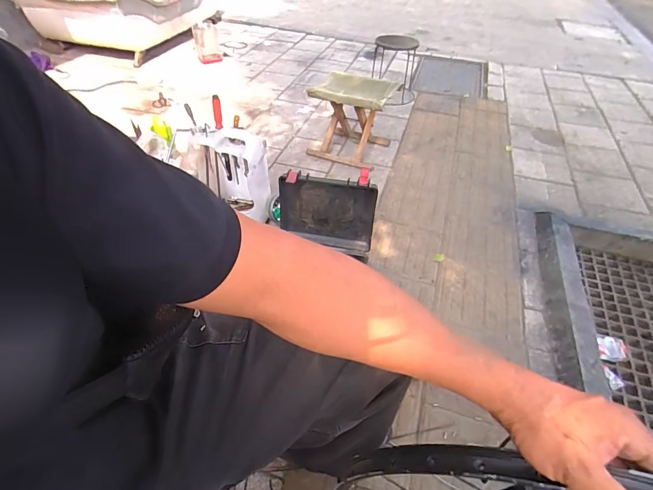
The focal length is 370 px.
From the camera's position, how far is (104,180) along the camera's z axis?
203mm

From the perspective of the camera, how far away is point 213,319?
1.546 ft

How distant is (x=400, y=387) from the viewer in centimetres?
46.8

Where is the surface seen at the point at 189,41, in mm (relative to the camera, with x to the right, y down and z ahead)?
(-878, -1293, 2373)

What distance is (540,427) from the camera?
295 mm

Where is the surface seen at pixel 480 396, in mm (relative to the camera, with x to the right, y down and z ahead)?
(133, 132, 320)

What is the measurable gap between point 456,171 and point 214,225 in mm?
1515

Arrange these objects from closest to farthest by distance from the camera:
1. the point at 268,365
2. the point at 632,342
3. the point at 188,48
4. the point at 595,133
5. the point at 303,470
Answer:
1. the point at 268,365
2. the point at 303,470
3. the point at 632,342
4. the point at 595,133
5. the point at 188,48

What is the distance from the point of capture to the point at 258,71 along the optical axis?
90.64 inches

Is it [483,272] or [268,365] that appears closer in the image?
[268,365]

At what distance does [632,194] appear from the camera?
1466 mm

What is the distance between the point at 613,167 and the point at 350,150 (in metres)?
1.11

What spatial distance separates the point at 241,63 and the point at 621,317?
2.35 meters

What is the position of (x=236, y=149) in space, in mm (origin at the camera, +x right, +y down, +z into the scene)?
(-275, -290, 1132)

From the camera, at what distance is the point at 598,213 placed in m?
1.41

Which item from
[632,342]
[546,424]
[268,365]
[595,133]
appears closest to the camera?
[546,424]

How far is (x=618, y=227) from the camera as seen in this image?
49.90 inches

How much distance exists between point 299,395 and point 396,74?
243.3 centimetres

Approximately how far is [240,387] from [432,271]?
0.87 meters

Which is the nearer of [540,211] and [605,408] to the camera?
[605,408]

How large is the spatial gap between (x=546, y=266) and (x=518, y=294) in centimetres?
18.0

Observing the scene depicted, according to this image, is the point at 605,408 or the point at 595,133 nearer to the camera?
the point at 605,408

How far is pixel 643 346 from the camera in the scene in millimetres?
1048
